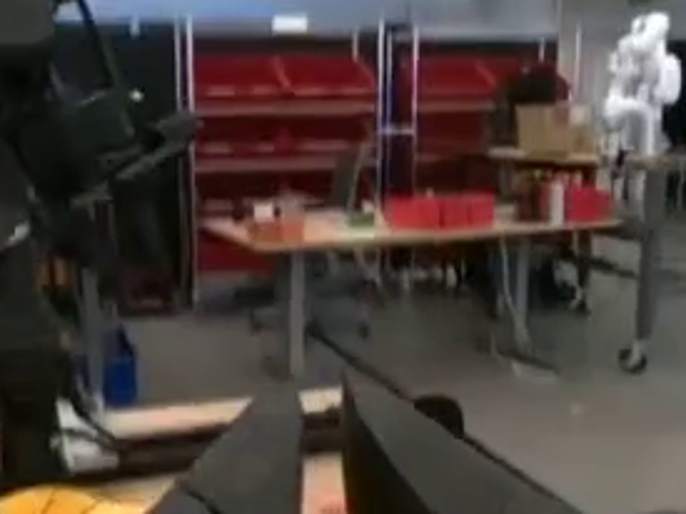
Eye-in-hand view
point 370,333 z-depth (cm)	405
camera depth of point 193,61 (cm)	390
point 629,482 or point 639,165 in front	point 629,482
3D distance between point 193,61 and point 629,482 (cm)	265
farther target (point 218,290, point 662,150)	point 218,290
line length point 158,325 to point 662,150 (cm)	245
